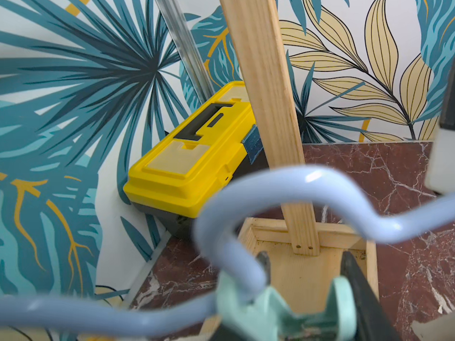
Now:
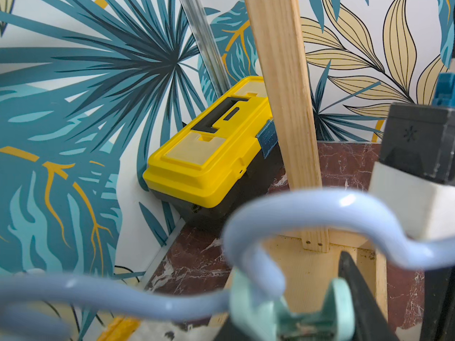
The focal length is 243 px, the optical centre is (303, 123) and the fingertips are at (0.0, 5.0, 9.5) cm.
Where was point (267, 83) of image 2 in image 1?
[248, 86]
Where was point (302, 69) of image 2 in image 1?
[283, 70]
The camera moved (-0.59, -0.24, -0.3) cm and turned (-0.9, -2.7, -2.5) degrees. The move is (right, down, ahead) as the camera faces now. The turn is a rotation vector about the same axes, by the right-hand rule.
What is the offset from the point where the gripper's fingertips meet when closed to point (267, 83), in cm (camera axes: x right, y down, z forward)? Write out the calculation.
Match in image 1: (248, 86)
Lens distortion: small
Corrected for the turn = (248, 86) rotated by (0.9, 2.7, 2.5) degrees = (262, 80)
Shift in x = 262 − 267 = -5 px, too small to triangulate
Estimated depth ≈ 26.0 cm
Right of the camera ≈ -3.9 cm
Down from the camera ≈ -4.1 cm
From the fingertips = (right, down, depth) − fingertips = (-3.9, -4.1, 26.0) − (0.0, 5.0, 9.5) = (-3.9, -9.1, 16.5) cm
If I closed now, would that point be between the fingertips? no
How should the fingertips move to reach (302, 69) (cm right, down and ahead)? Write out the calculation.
Match in image 1: (283, 70)
Lens distortion: small
Corrected for the turn = (283, 70) rotated by (0.9, 2.7, 2.5) degrees = (297, 66)
Shift in x = 297 − 302 = -5 px, too small to triangulate
Estimated depth ≈ 24.4 cm
Right of the camera ≈ -0.1 cm
Down from the camera ≈ -5.1 cm
From the fingertips = (right, down, depth) − fingertips = (-0.1, -5.1, 24.4) − (0.0, 5.0, 9.5) = (-0.1, -10.1, 14.9) cm
If I closed now, would that point be between the fingertips? no
